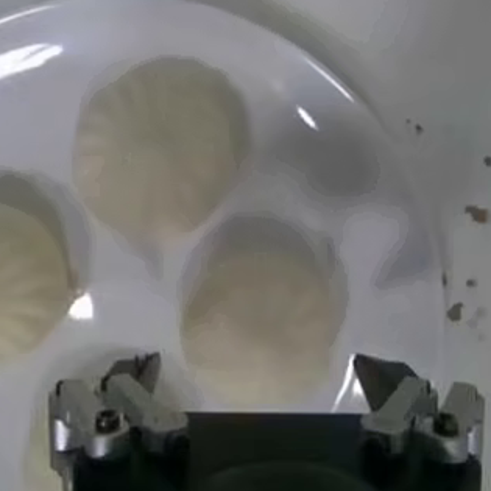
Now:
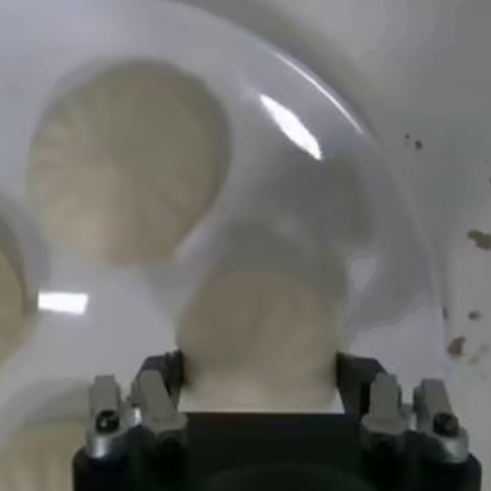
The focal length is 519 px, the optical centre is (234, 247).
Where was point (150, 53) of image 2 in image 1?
[176, 50]
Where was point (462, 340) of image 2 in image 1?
[460, 305]
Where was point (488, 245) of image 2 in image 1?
[484, 219]
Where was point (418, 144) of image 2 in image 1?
[418, 128]
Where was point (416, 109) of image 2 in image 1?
[417, 96]
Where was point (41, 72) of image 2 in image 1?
[80, 69]
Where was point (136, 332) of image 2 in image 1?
[167, 301]
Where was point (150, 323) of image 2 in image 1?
[179, 292]
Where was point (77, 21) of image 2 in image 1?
[111, 22]
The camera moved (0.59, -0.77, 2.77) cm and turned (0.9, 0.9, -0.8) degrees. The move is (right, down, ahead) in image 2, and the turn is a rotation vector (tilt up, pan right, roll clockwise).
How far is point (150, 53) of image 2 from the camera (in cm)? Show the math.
In image 1: (176, 50)
Lens distortion: small
Corrected for the turn = (176, 50) rotated by (-0.9, -0.9, 0.8) degrees = (171, 58)
Shift in x = 171 − 150 = 21 px
Pixels from centre = 171 − 234 = -63 px
Depth = (focal length × move right − pixels from centre × move ahead) ÷ shift = (519 × 0.59 − (-63) × 2.77) ÷ 21 = (306.21 − (-174.51)) ÷ 21 = 480.72 ÷ 21 = 22.9 cm
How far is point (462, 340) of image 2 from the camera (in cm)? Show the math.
In image 1: (460, 305)
Lens distortion: small
Corrected for the turn = (460, 305) rotated by (-0.9, -0.9, 0.8) degrees = (450, 316)
Shift in y = 316 − 340 = -24 px
Pixels from centre = 316 − 247 = 69 px
Depth = (focal length × move down − pixels from centre × move ahead) ÷ shift = (519 × (-0.77) − 69 × 2.77) ÷ (-24) = (-399.63 − 191.13) ÷ (-24) = -590.76 ÷ (-24) = 24.6 cm
